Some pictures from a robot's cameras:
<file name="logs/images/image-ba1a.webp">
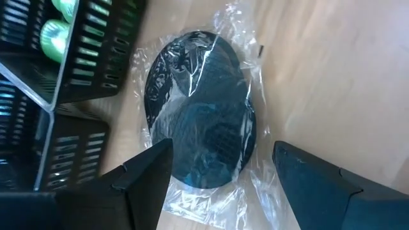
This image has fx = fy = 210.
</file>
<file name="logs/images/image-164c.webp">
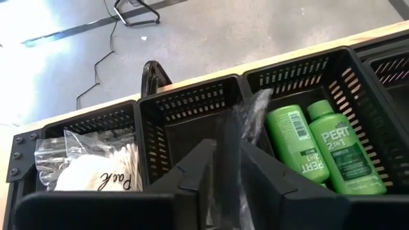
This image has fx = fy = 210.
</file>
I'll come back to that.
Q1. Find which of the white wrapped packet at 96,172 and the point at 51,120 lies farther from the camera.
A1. The point at 51,120

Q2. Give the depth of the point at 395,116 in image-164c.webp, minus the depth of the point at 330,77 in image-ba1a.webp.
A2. 0.089 metres

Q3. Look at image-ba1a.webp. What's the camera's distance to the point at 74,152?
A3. 0.158 metres

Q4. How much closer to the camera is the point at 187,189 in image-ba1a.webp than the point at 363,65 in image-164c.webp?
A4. 0.070 metres

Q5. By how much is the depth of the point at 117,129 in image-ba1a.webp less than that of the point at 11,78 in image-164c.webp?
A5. 1.385 metres

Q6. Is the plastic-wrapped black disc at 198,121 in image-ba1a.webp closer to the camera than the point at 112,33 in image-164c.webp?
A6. Yes

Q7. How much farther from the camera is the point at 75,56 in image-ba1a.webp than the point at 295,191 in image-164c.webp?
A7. 0.072 metres

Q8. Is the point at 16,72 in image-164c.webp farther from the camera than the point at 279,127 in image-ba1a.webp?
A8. Yes

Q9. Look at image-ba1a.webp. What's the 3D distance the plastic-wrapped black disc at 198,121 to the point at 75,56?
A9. 0.091 metres

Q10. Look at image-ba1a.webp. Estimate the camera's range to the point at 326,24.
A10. 0.084 metres

